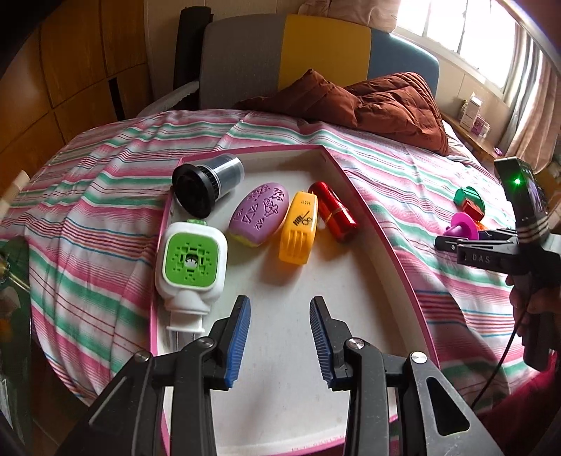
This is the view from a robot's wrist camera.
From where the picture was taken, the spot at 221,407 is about 11.3 cm away.
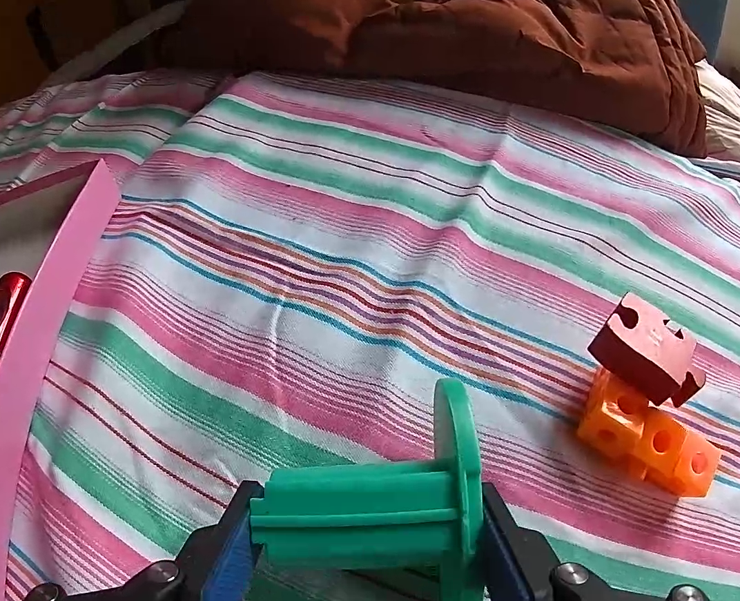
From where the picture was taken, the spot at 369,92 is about 28.7 cm away.
